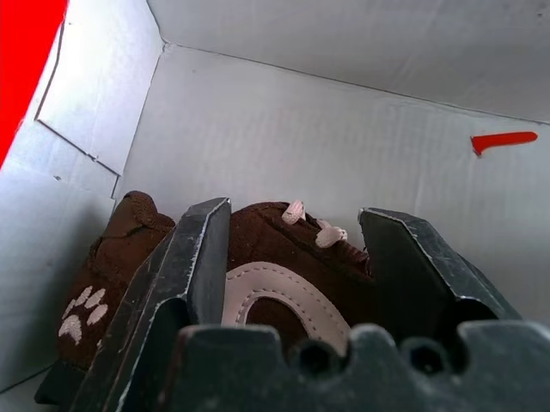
Input: How far is the point at (162,227) from me, looking through this camera in inches?
Output: 4.9 in
Input: How far is it from the point at (162,227) over to the point at (165,145) in inches?
Output: 2.4 in
Input: Depth of the point at (100,100) from the viewer in inches?
Output: 5.5 in
Input: Which lies at a shorter distance from the camera: the point at (165,145) or the point at (91,126)?
Output: The point at (91,126)
Input: For this image, determine the depth of the point at (333,295). Report lengths in inches.
Output: 4.1 in
Input: Please report how much more distance separates the camera from the point at (120,237) than from the point at (192,319). Report lengths in inches.
Output: 2.3 in
